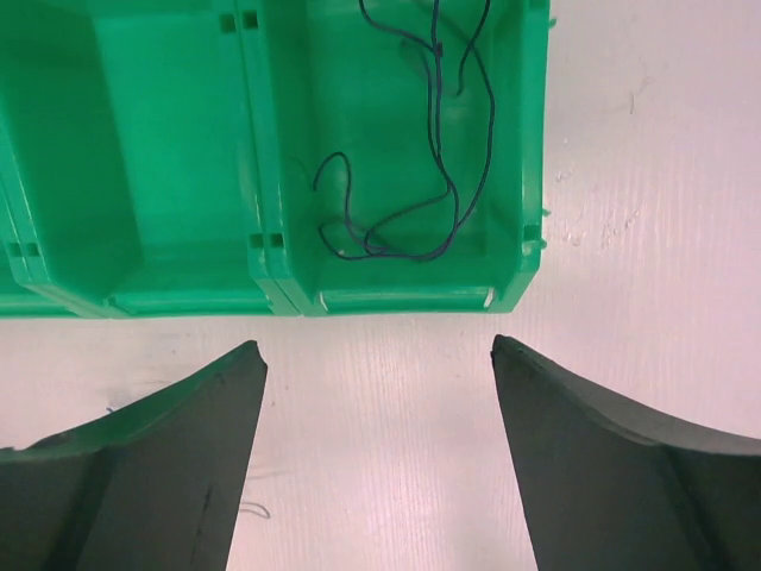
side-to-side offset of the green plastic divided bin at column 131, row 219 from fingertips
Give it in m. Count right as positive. -0.154
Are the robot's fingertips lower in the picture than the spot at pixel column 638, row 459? no
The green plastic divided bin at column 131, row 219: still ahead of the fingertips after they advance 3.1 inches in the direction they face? yes
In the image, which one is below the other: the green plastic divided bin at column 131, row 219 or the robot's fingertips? the robot's fingertips
